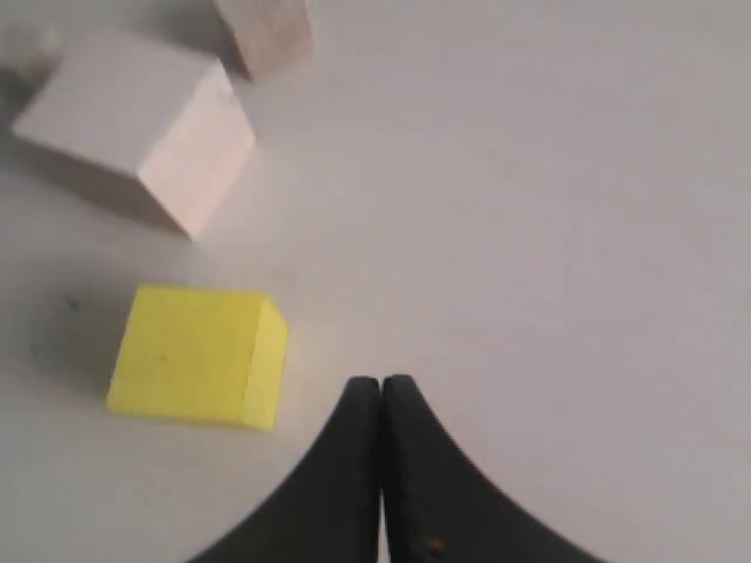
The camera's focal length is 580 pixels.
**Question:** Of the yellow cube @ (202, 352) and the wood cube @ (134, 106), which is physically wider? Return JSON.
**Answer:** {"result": "wood cube"}

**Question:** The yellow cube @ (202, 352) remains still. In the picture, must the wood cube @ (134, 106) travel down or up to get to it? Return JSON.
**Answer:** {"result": "down"}

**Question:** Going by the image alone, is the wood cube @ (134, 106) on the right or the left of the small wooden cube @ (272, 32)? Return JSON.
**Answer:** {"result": "left"}

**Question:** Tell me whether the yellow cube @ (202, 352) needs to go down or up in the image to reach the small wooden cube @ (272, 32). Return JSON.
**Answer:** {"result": "up"}

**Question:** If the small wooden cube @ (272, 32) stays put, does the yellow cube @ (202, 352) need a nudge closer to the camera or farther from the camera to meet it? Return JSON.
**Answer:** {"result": "farther"}

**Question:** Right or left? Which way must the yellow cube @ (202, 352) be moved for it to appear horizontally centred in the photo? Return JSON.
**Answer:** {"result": "right"}

